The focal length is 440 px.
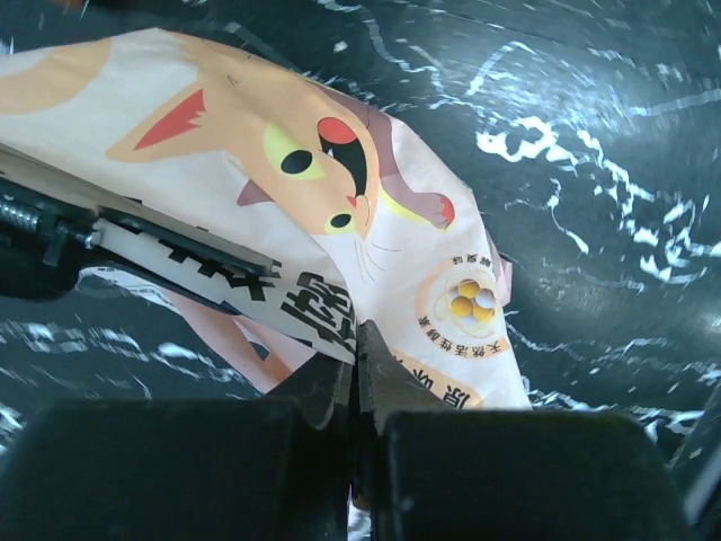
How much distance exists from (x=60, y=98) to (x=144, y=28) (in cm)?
15.5

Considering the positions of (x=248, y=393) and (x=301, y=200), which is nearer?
(x=301, y=200)

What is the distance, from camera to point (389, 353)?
110mm

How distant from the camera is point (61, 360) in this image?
1.054ft

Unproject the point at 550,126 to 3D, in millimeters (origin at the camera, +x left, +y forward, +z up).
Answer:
(-106, 246, 83)

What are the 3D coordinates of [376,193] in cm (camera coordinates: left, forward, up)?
(-0.6, 17.2, 3.2)

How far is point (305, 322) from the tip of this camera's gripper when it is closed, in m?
0.042

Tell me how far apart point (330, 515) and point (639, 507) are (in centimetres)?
4.9

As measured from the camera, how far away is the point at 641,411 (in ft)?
0.986

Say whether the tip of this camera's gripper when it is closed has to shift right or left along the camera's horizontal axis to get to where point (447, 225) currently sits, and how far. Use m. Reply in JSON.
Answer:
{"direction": "right", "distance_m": 0.035}

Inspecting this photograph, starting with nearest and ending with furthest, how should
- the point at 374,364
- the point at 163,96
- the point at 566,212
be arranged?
the point at 374,364, the point at 163,96, the point at 566,212

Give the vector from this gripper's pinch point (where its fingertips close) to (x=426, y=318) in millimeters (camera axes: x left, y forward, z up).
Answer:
(-24, 3, 4)

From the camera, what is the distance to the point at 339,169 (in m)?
0.161

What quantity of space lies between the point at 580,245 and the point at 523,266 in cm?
3.6

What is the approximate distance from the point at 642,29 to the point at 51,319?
41.1cm

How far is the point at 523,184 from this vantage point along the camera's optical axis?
0.844 feet

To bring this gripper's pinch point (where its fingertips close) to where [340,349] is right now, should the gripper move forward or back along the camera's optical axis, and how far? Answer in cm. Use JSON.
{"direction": "back", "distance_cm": 4.1}

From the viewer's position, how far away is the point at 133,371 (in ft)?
1.048

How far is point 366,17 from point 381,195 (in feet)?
0.409

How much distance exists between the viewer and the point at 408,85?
245mm

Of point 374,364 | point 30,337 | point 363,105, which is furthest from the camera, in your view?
point 30,337

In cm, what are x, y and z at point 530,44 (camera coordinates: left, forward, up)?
(-9.0, 23.4, 12.3)

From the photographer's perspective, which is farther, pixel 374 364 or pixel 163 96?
pixel 163 96

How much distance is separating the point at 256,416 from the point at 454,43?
0.251 meters

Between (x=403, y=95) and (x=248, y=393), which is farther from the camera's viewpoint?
(x=248, y=393)

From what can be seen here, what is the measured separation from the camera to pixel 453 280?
15.8 cm

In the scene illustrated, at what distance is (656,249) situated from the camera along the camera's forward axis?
0.865 ft
